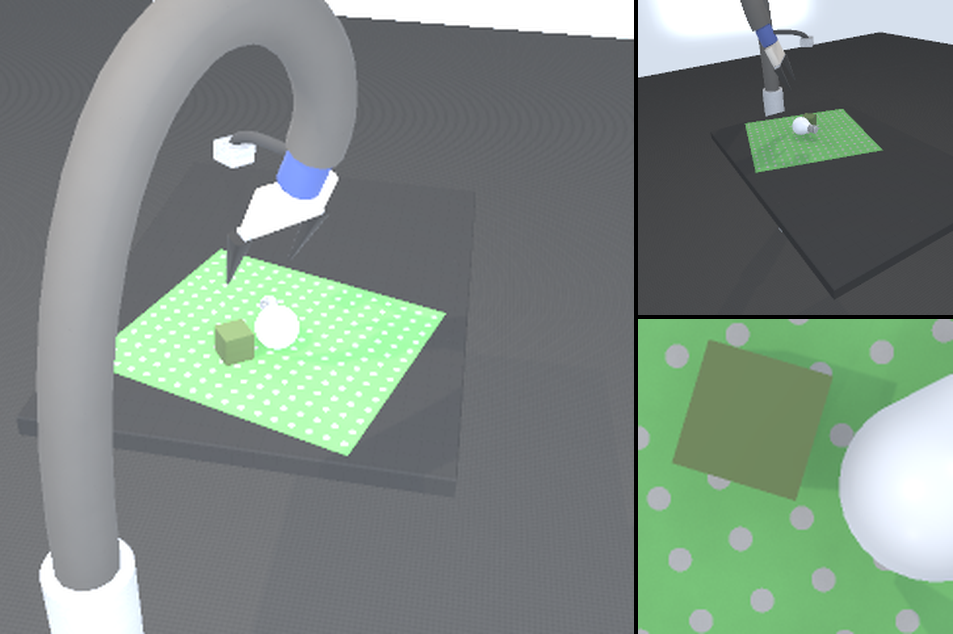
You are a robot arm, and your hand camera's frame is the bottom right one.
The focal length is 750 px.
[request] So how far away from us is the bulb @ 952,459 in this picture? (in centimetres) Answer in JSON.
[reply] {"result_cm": 21.6}
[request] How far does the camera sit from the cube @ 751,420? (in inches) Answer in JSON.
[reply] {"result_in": 9.1}
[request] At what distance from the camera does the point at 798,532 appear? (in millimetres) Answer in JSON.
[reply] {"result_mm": 274}
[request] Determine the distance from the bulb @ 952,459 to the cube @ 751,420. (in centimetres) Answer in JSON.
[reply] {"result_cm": 6.0}
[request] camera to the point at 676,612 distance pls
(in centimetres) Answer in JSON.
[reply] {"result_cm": 27.6}
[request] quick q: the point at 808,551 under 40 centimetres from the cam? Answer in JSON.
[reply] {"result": true}
